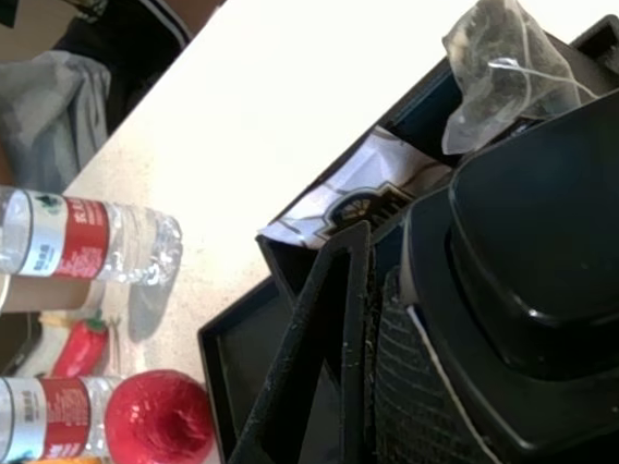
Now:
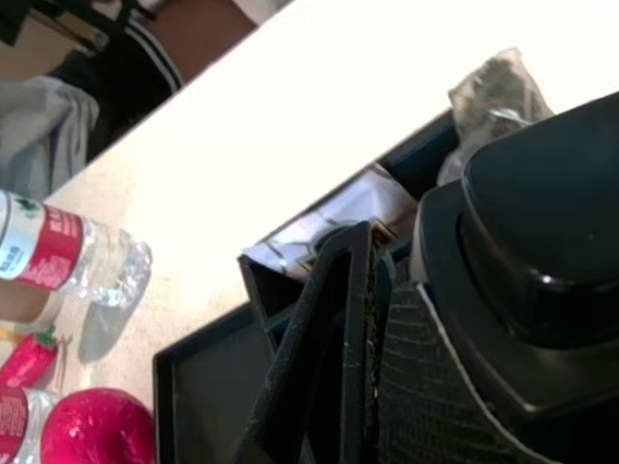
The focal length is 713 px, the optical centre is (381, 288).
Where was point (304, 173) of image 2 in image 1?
[315, 128]
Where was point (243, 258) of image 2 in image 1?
[260, 238]
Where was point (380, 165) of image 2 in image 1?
[382, 126]
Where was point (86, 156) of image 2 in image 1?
[106, 127]
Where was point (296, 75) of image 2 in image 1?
[292, 23]
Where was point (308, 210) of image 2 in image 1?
[315, 184]
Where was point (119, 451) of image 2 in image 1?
[179, 430]
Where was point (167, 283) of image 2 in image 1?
[200, 255]
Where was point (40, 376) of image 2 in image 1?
[98, 359]
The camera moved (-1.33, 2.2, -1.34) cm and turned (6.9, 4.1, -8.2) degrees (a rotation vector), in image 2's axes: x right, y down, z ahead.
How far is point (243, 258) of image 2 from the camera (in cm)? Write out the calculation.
Match in image 1: (260, 238)
Lens distortion: small
Corrected for the turn = (260, 238) rotated by (-6.9, -4.1, 8.2) degrees = (210, 303)
Parallax in y = 303 − 258 = 45 px
Pixels from centre = 303 − 288 = 15 px
Depth = (focal length × move down − pixels from centre × move ahead) / parallax = (713 × 2.2 − 15 × (-1.34)) / 45 = (1568.6 − (-20.1)) / 45 = 1588.7 / 45 = 35.3 cm
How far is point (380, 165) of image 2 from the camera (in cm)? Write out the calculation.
Match in image 1: (382, 126)
Lens distortion: small
Corrected for the turn = (382, 126) rotated by (-6.9, -4.1, 8.2) degrees = (348, 212)
Parallax in y = 212 − 165 = 47 px
Pixels from centre = 212 − 288 = -76 px
Depth = (focal length × move down − pixels from centre × move ahead) / parallax = (713 × 2.2 − (-76) × (-1.34)) / 47 = (1568.6 − 101.84) / 47 = 1466.76 / 47 = 31.2 cm
